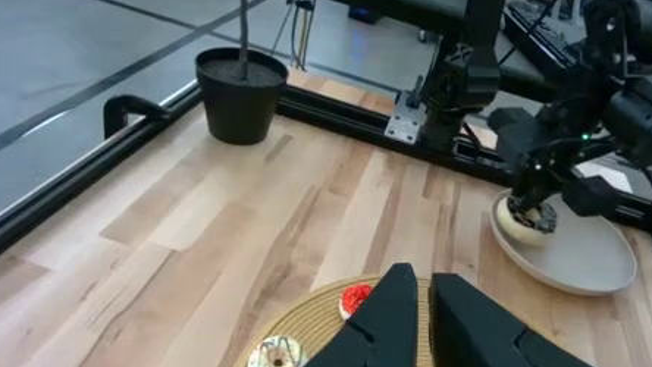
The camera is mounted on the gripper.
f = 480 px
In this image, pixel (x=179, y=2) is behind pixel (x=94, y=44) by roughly 0.78 m.
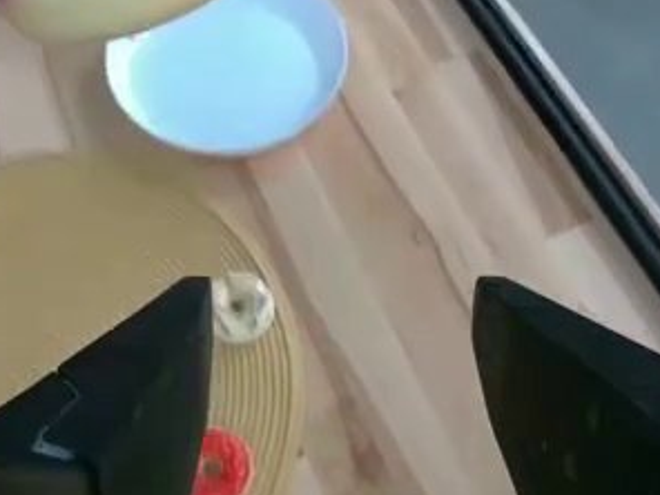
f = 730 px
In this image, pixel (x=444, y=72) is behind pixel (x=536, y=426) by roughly 0.51 m.
